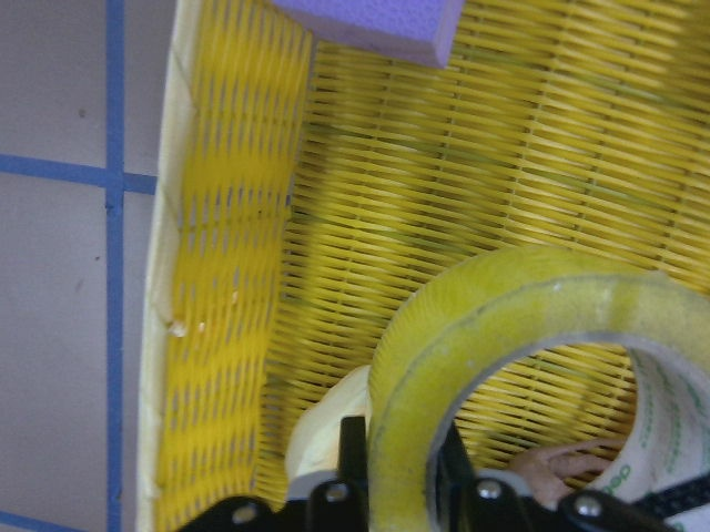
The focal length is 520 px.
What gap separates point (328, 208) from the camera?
256mm

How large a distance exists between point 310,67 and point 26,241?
7.57 inches

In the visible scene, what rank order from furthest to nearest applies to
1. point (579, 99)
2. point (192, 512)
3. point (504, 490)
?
point (192, 512), point (579, 99), point (504, 490)

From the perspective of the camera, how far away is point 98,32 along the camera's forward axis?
0.847 ft

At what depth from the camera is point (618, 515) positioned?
102 mm

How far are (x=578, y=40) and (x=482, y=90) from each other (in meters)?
0.04

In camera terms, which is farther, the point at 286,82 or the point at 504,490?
the point at 286,82

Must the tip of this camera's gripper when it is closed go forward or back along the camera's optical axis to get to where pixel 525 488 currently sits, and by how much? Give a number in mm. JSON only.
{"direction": "back", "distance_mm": 39}

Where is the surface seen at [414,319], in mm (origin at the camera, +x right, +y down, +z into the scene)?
(16, 15, 144)

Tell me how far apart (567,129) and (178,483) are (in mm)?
242

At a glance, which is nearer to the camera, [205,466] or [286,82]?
[286,82]

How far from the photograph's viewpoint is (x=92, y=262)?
11.43 inches

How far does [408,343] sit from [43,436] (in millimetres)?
298

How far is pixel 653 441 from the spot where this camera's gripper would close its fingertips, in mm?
97

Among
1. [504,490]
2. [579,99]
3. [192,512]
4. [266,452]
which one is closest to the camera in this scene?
[504,490]

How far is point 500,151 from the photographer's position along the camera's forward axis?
0.783ft

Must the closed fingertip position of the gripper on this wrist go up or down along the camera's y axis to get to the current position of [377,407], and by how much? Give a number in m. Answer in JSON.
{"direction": "up", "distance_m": 0.021}

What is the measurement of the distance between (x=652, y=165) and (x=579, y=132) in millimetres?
35

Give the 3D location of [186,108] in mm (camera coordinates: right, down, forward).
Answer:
(-65, -60, 196)

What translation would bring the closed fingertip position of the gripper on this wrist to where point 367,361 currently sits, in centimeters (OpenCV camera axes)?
(-0.6, -0.7, 11.3)

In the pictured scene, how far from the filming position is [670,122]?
223 millimetres

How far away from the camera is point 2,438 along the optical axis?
33.1 cm

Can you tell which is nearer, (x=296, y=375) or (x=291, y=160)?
(x=291, y=160)

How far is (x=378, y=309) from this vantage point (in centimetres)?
26.5

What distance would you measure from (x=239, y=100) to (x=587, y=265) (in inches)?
6.05

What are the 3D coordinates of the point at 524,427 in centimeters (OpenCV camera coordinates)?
(8.7, 8.4, 26.8)

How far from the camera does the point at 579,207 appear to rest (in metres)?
0.24
